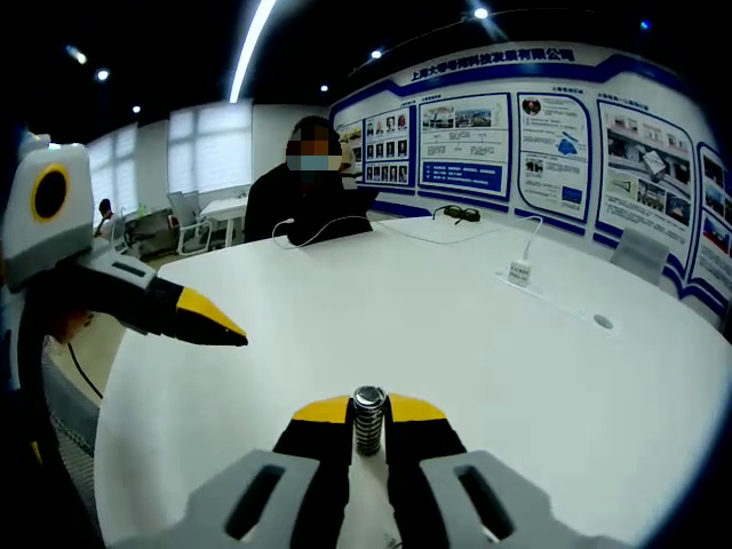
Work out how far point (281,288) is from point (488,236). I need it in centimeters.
61.7 cm
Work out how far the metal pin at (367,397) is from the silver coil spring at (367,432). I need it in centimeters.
2.6 cm
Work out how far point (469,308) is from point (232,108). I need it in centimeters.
494.7 cm
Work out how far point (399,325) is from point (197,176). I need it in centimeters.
463.3 cm
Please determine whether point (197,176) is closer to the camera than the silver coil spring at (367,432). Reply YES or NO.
NO
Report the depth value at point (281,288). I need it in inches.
13.1 in
